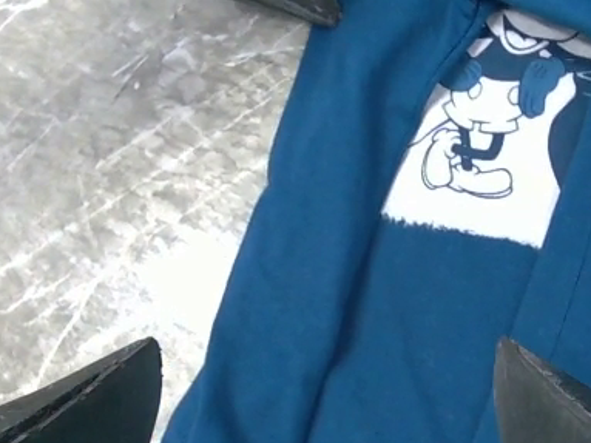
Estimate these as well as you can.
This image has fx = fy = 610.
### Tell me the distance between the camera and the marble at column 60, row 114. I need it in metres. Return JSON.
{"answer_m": 0.414}

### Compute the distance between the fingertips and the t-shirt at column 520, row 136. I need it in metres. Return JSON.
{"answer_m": 0.206}

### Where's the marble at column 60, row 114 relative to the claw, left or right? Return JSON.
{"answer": "left"}

